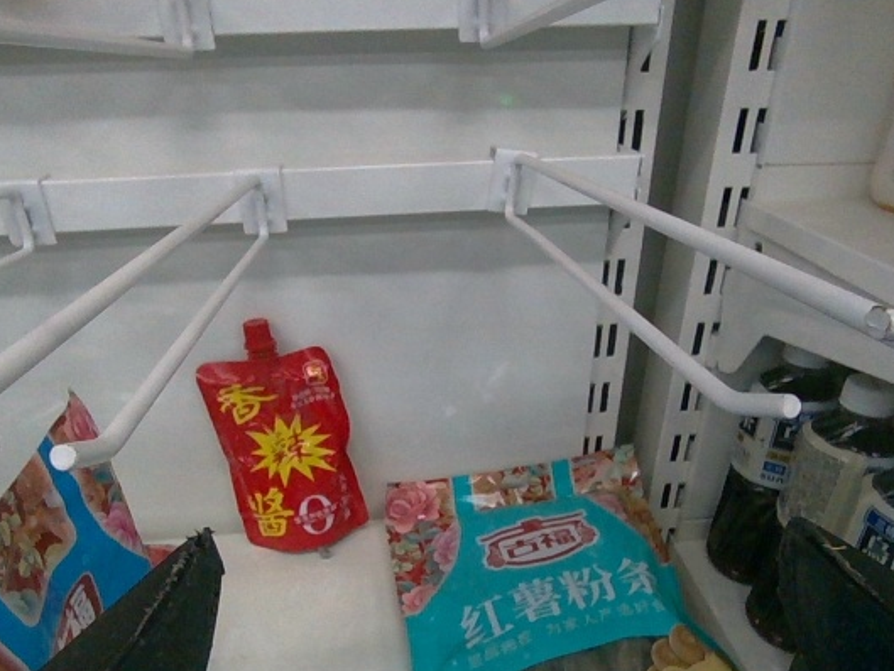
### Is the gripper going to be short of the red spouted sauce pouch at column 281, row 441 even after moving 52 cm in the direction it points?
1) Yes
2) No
2) No

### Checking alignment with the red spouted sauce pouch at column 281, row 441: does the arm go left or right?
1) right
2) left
2) left

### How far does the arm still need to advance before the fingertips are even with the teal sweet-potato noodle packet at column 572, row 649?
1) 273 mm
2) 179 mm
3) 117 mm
2) 179 mm

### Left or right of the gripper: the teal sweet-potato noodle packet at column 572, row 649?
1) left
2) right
2) right

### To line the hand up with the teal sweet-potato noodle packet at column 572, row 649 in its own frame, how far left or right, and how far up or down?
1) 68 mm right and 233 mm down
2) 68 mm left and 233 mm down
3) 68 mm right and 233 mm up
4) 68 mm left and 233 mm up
1) 68 mm right and 233 mm down

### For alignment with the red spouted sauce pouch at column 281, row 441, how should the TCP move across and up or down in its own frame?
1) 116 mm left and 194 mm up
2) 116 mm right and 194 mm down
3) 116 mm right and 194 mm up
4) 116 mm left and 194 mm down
4) 116 mm left and 194 mm down

